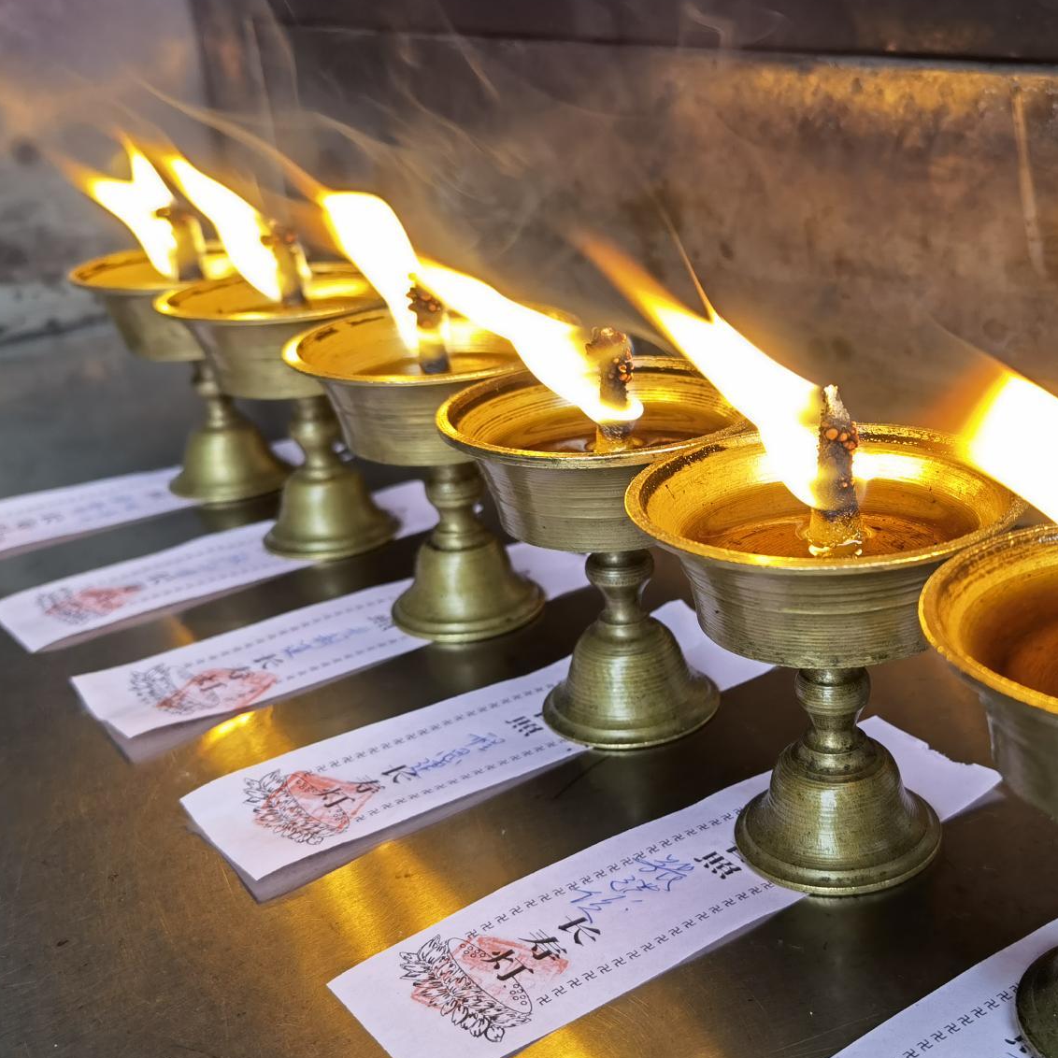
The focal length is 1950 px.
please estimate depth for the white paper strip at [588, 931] Approximately 32.5 centimetres
